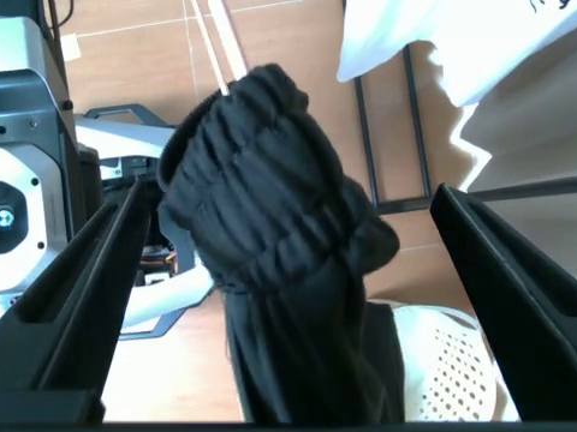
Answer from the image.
Question: What is the depth value of the spot at pixel (150,412)?
Answer: 1205 millimetres, roughly.

Question: Taking the spot at pixel (174,303) as the closer one, how much farther is the spot at pixel (260,40)?
Answer: 208 millimetres behind.

Question: How far does the camera sit from the spot at pixel (40,25)?
Answer: Around 369 millimetres.

Question: I'd like to know which is nearer the camera: the spot at pixel (153,346) or the spot at pixel (510,37).
Answer: Closer: the spot at pixel (510,37)

Question: Tell me the distance between the camera and the spot at pixel (332,37).
Answer: Roughly 1203 millimetres.

